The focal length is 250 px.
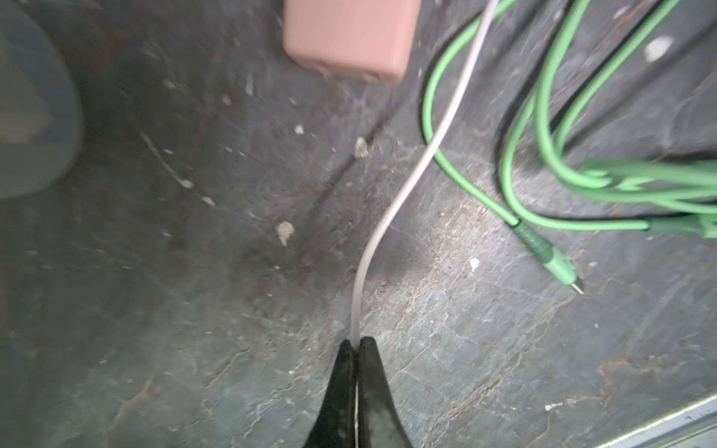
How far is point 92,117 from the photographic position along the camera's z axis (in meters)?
0.114

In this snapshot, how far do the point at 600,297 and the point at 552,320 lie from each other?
0.023 m

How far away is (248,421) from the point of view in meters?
0.155

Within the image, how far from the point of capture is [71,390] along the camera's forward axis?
162mm

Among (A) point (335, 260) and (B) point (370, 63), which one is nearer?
(B) point (370, 63)

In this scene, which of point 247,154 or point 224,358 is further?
point 224,358

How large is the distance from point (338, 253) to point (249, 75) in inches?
3.20

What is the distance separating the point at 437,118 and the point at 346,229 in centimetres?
5.9

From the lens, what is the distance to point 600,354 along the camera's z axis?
0.402 ft

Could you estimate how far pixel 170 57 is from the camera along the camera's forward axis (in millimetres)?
104

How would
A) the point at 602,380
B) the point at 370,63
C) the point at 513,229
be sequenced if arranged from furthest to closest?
the point at 602,380
the point at 513,229
the point at 370,63

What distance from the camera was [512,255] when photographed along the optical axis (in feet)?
0.372

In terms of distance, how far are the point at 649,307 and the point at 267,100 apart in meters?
0.191

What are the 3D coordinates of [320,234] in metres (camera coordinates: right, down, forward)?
(-0.018, 0.009, 0.119)

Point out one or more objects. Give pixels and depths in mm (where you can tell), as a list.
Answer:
- white cable (396, 205)
- pink charger (350, 35): 77 mm
- green cables (543, 116)
- tabletop (194, 271): 130 mm

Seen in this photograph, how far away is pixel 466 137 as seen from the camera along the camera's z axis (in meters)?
0.102

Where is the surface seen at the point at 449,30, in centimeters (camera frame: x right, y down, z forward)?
(3.4, -6.4, 9.3)

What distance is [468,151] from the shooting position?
0.103 metres
